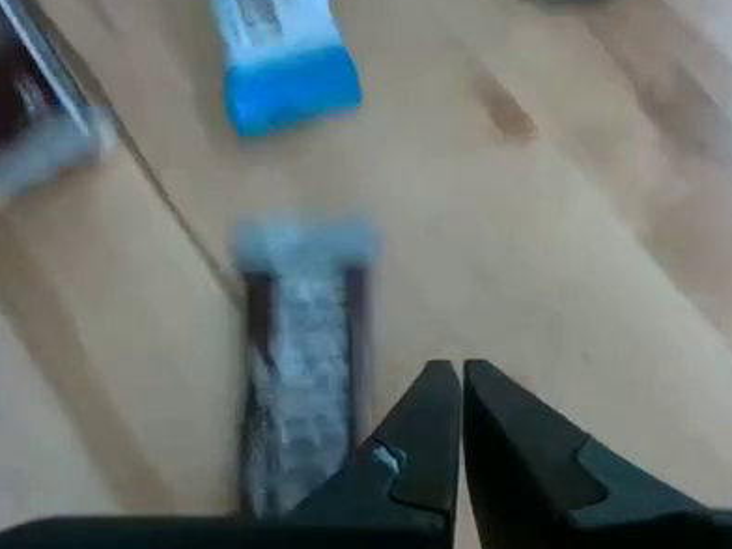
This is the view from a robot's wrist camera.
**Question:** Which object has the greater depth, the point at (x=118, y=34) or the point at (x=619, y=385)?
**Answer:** point at (x=118, y=34)

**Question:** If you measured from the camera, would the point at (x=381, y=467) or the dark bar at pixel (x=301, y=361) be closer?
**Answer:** point at (x=381, y=467)

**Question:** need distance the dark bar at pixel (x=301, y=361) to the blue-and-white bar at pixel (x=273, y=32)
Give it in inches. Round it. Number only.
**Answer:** 3

